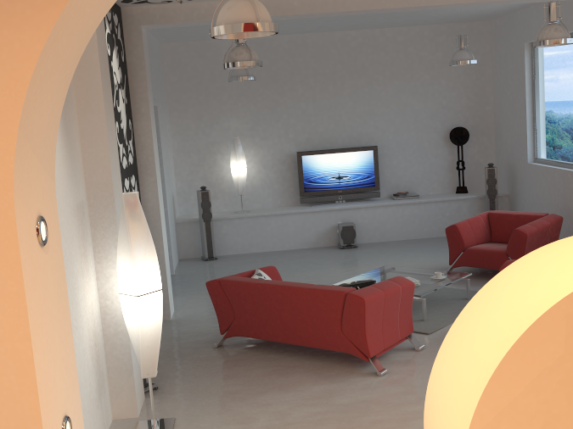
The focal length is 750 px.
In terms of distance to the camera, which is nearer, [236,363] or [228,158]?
[236,363]

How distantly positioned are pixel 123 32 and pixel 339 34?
521 centimetres

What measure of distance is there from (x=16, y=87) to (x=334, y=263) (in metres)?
9.05

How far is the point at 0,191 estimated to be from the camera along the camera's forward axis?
87.6 inches

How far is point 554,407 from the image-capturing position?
2421mm

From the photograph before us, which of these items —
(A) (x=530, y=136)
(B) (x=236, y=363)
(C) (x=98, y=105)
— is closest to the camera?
(C) (x=98, y=105)

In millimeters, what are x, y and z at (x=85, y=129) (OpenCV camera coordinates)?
(-1477, -626, 5546)

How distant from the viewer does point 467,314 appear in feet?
9.25

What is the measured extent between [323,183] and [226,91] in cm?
223

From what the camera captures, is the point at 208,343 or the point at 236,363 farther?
the point at 208,343

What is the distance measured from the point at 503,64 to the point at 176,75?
5340mm

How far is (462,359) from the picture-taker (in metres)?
2.65

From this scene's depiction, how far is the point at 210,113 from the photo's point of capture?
41.3ft

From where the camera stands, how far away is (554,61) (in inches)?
415

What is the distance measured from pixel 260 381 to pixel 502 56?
7.95 m

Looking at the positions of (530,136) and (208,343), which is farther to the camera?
(530,136)

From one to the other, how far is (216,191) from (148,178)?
438 cm

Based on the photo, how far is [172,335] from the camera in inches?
315

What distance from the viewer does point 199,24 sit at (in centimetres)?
846

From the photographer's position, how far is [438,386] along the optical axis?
2787 millimetres

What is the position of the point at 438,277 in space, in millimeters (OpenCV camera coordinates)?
(1691, 704, 8357)

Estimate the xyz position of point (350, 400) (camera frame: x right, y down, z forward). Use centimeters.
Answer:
(50, 146, 587)

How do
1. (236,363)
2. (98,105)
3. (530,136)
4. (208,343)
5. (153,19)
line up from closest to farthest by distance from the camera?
(98,105) → (236,363) → (208,343) → (153,19) → (530,136)
